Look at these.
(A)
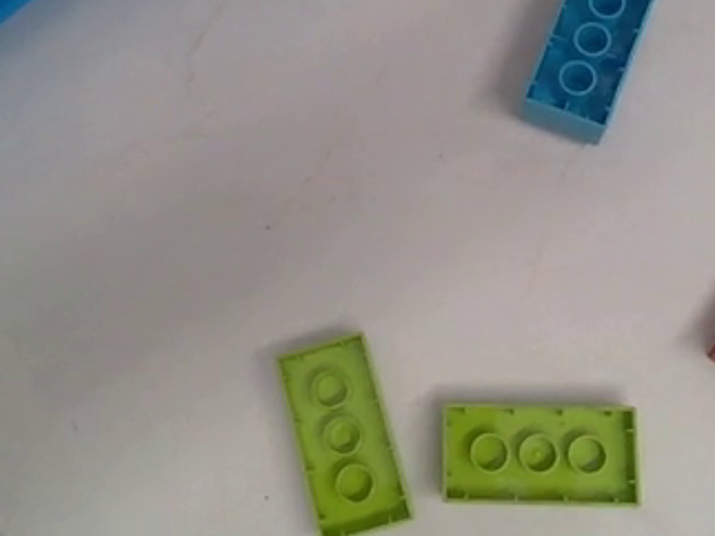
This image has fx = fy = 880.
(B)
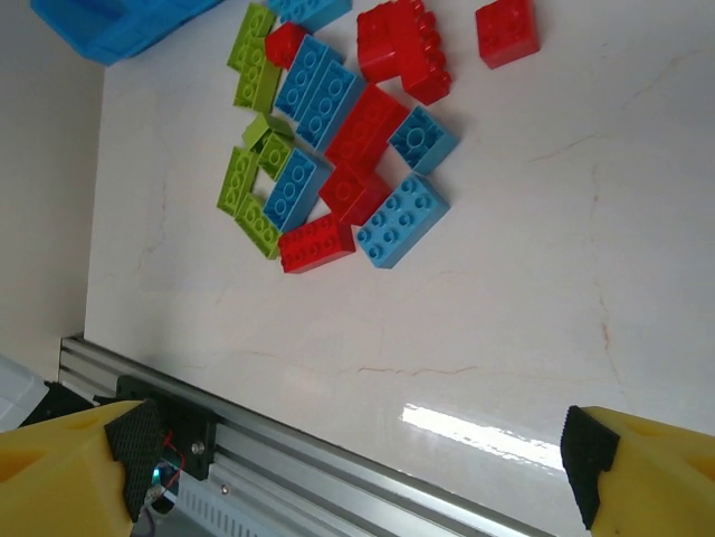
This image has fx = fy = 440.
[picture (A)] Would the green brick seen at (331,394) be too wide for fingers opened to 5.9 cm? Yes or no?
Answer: no
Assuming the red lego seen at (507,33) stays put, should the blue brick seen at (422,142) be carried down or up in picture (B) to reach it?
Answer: up
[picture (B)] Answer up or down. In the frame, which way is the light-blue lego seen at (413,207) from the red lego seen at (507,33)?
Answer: down
